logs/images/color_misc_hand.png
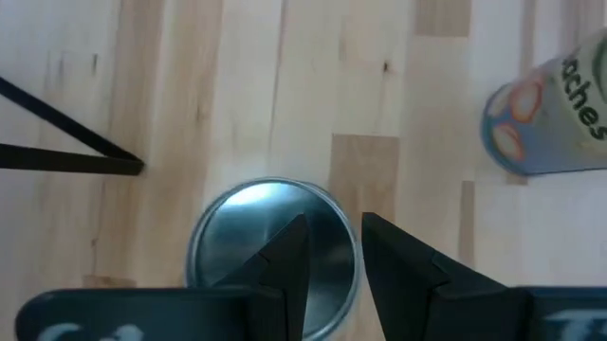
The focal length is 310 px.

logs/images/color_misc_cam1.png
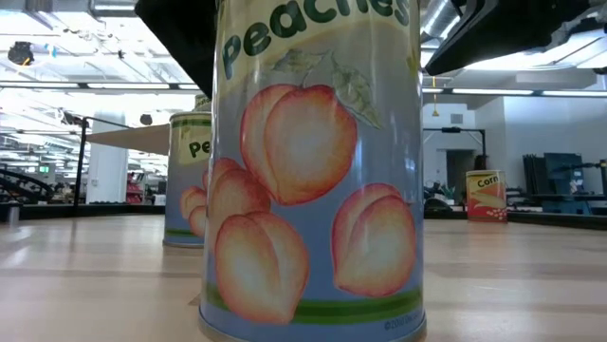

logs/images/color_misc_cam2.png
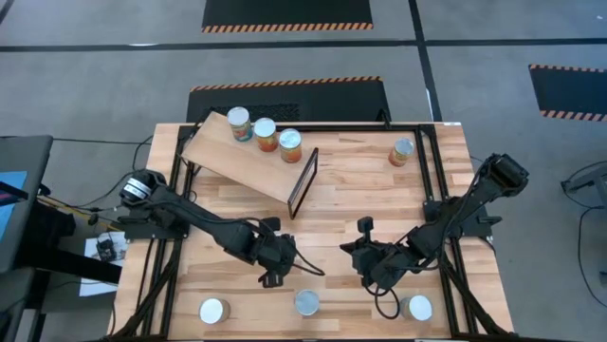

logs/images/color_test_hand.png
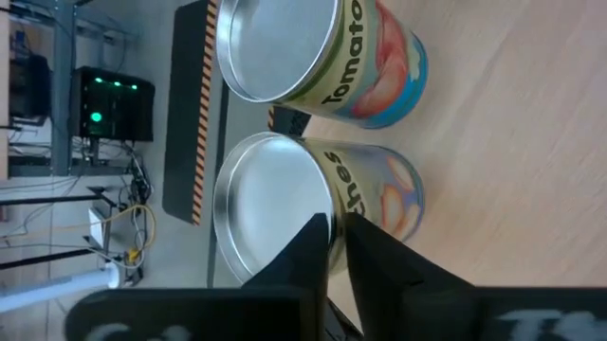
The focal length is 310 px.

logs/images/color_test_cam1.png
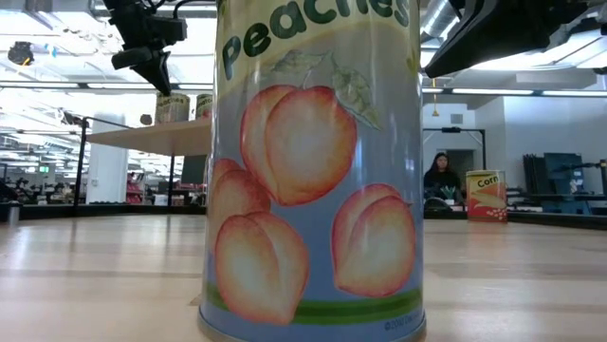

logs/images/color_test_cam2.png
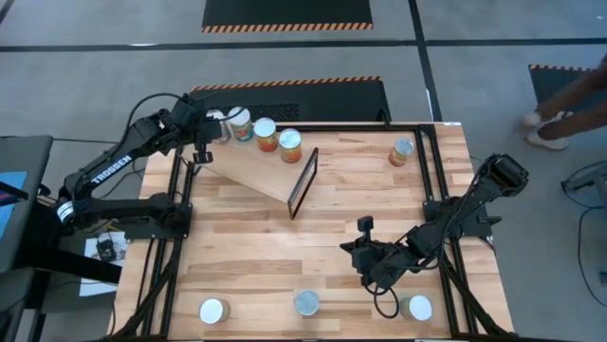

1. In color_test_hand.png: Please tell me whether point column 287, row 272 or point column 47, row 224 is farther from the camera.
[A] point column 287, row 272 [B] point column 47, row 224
[B] point column 47, row 224
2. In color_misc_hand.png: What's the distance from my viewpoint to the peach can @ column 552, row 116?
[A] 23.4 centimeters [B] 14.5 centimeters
[B] 14.5 centimeters
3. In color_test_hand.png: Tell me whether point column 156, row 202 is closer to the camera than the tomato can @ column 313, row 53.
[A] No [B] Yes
[A] No
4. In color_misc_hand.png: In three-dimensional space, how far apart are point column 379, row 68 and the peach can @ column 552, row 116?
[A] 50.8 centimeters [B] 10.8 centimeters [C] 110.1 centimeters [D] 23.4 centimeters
[B] 10.8 centimeters
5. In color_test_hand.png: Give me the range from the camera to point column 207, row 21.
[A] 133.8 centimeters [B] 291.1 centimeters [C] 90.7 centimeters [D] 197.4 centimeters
[D] 197.4 centimeters
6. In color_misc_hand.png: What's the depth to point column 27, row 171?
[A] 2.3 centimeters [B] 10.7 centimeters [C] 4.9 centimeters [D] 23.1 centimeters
[D] 23.1 centimeters
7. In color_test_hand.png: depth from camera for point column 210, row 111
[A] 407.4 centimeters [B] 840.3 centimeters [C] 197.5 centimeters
[C] 197.5 centimeters
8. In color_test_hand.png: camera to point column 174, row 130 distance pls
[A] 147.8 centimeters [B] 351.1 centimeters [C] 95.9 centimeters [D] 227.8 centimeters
[D] 227.8 centimeters
